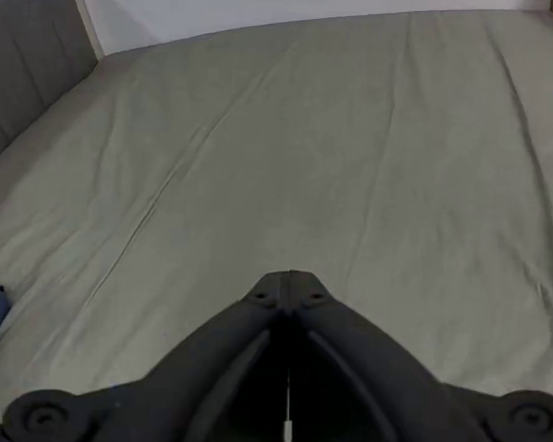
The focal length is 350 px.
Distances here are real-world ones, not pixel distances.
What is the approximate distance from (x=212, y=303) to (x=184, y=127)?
0.349 m

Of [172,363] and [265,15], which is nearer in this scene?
[172,363]

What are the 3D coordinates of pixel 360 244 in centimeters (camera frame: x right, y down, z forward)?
(8.6, 2.6, 36.2)

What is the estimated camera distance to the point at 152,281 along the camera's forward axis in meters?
0.377

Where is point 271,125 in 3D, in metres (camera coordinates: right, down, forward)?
(-0.008, -0.148, 0.535)

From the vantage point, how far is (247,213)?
0.421m

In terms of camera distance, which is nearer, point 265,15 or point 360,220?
point 360,220

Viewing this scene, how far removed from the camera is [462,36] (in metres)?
0.649

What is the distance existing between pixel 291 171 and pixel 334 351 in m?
0.388

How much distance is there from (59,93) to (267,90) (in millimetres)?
681

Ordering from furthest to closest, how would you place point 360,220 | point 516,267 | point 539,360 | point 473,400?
point 360,220
point 516,267
point 539,360
point 473,400

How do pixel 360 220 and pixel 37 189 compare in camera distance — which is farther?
pixel 37 189

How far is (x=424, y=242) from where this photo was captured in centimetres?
34.5

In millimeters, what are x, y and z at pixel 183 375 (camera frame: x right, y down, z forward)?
(-19, 33, 70)

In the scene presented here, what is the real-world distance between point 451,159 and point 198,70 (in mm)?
594

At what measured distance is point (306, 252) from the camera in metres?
0.369

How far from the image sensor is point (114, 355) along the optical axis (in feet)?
1.059

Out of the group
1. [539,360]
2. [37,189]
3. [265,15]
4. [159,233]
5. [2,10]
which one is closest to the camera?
[539,360]

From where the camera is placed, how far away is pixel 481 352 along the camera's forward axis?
0.259 metres

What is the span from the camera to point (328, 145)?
1.568ft

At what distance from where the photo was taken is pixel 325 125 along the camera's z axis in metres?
0.510

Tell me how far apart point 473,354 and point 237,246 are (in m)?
0.260

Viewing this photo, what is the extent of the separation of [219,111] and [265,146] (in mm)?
150
